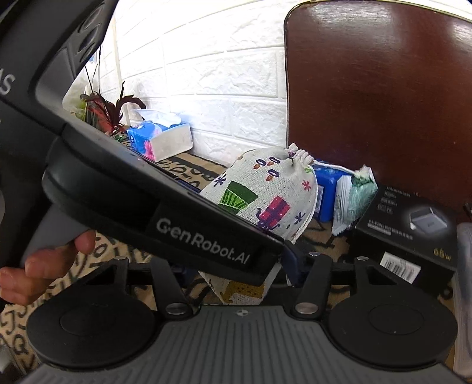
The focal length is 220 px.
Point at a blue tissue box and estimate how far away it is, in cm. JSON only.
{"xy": [327, 176], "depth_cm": 21.7}
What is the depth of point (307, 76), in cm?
23.2
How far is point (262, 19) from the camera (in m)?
0.238
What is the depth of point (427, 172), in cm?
17.4
